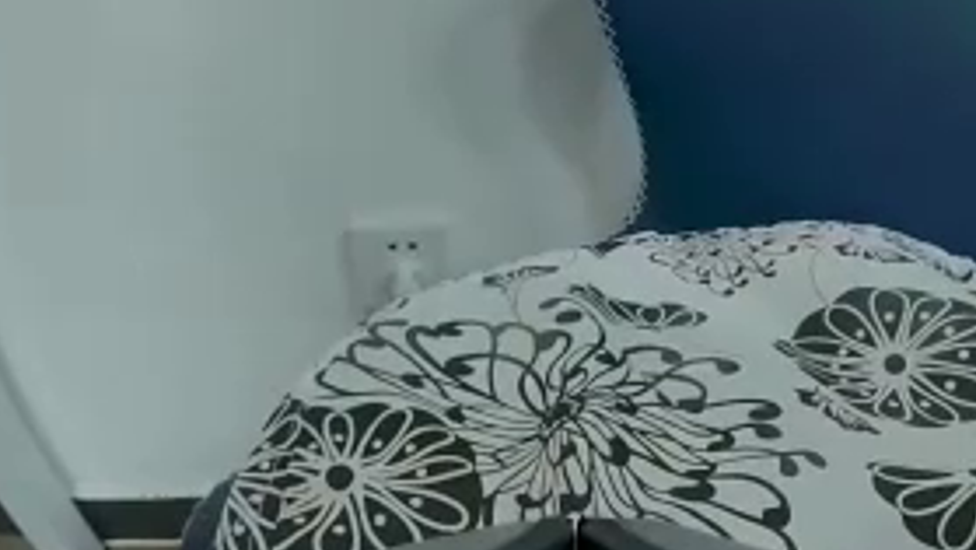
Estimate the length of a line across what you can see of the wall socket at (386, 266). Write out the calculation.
Real size ~ 8.3 cm
Opposite edges: (348, 266), (446, 266)
Apparent size = 446 - 348 = 98 px
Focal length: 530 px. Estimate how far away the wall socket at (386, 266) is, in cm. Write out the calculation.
Depth = focal length * real size / apparent size = 530 * 8.3 / 98 = 44.9 cm
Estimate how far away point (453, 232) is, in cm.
43.5
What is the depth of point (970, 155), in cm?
30.0
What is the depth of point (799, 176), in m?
0.342
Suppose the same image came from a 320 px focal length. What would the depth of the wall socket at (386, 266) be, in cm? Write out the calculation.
Depth = focal length * real size / apparent size = 320 * 8.3 / 98 = 27.1 cm
